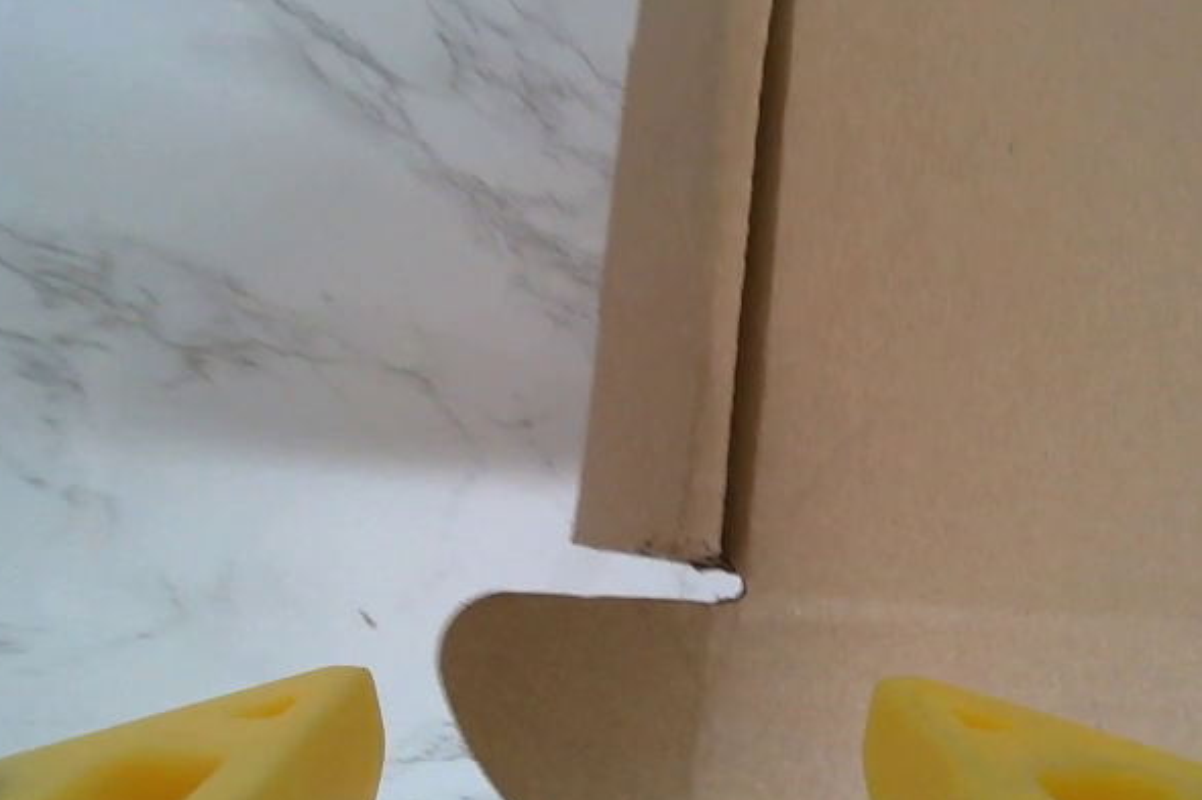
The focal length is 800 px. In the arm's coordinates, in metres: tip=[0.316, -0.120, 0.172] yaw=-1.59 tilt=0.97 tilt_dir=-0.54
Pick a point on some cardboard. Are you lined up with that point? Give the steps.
Cardboard: at (962, 426)
Going straight down, the gripper lands at: (519, 708)
Error right in the image ≈ 0.068 m
Error up in the image ≈ 0.048 m
Image right, in the arm's axes = (cos(yaw), sin(yaw)) = (cos(-1.59), sin(-1.59)) = (-0.019, -1.000)
Image up, in the arm's axes = (-sin(yaw), cos(yaw)) = (1.000, -0.019)
Move = error right · image right + error up · image up = 0.068 · (-0.019, -1.000) + 0.048 · (1.000, -0.019) = (0.047, -0.069) m
Target = tip + move = (0.316, -0.120) + (0.047, -0.069) = (0.363, -0.189) m
Length of the move = √(0.047² + (-0.069)²) = 0.083 m
Lined up (within 0.02 m)? 0.083 ≥ 0.02, so no
